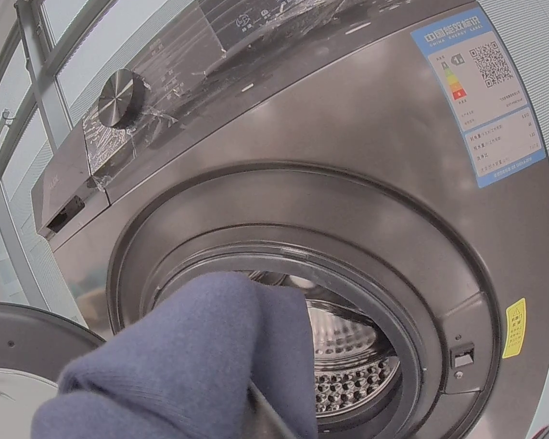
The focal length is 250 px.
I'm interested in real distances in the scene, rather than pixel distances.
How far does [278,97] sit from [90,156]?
0.684ft

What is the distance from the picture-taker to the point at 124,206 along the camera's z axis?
0.742 ft

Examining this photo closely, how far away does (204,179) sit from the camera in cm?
20.2

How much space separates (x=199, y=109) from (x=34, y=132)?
6.539 ft

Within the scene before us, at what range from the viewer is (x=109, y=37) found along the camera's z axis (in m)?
0.99

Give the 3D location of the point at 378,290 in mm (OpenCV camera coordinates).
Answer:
(80, 52, 187)

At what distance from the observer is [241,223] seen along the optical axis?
8.29 inches

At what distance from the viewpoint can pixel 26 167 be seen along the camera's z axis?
1288 mm

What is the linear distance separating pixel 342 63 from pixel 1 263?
3114mm

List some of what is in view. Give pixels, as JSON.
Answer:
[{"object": "garment", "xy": [172, 420]}]

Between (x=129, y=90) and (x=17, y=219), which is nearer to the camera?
(x=129, y=90)

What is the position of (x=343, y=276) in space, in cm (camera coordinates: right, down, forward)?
(5.4, 4.3, 19.2)

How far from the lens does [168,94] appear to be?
180 mm

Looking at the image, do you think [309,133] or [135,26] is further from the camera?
[135,26]

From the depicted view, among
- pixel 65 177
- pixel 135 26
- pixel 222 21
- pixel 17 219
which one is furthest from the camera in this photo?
pixel 17 219

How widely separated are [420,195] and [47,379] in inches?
16.86

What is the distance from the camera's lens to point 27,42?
3.061ft

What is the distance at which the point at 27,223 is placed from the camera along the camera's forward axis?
1.42 meters
